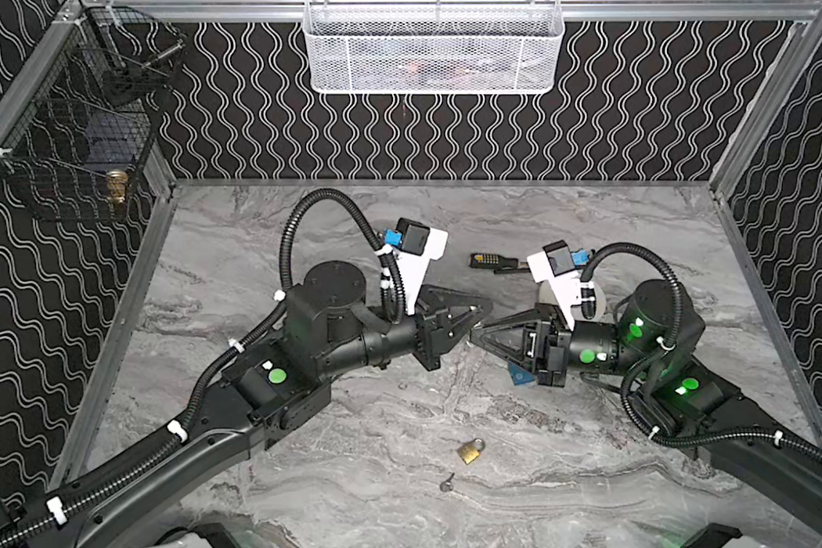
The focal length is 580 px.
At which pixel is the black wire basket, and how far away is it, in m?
(79, 134), 0.943 m
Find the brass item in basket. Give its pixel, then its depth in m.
(117, 179), 0.820 m
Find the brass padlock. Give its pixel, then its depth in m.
(470, 452), 0.865 m
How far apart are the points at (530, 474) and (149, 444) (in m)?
0.572
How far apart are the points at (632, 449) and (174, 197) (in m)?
0.992
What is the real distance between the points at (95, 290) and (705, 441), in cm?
96.3
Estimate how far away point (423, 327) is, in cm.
57.1
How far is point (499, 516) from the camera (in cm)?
82.6
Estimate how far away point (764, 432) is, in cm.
51.6
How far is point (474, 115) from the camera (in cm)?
113.8
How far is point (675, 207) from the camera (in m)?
1.190
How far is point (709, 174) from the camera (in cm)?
125.2
